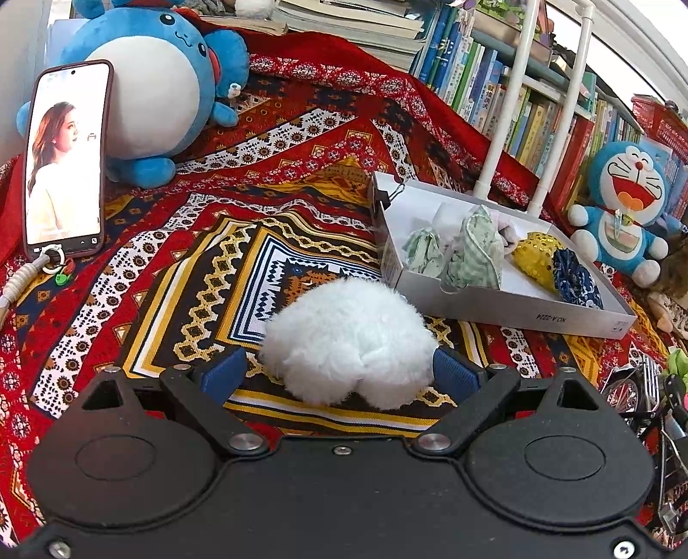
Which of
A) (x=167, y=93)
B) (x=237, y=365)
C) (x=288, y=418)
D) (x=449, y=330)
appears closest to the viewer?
(x=237, y=365)

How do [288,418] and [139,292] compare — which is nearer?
[288,418]

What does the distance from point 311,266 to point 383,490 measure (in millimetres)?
202

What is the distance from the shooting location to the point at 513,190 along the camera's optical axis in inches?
18.54

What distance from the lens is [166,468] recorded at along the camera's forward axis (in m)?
0.046

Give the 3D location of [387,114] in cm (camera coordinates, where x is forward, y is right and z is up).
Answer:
(37.7, 5.9, 20.2)

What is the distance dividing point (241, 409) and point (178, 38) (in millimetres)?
335

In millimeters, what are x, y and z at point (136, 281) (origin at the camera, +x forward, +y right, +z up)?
(182, -137, -7)

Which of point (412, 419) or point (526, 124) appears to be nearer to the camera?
point (412, 419)

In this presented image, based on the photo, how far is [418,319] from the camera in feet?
0.555

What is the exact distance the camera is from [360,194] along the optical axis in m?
0.400

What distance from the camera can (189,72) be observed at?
0.831 ft

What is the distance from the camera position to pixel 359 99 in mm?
362

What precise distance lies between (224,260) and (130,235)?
0.089 m

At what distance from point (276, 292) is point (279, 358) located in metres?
0.071

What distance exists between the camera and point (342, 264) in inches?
9.98

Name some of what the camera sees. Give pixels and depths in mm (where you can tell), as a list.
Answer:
- blue plush [159,86]: 230 mm
- patterned cloth [301,142]: 390 mm
- white puff [348,344]: 145 mm
- box [516,308]: 223 mm
- phone [65,159]

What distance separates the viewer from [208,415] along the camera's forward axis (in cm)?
6.8
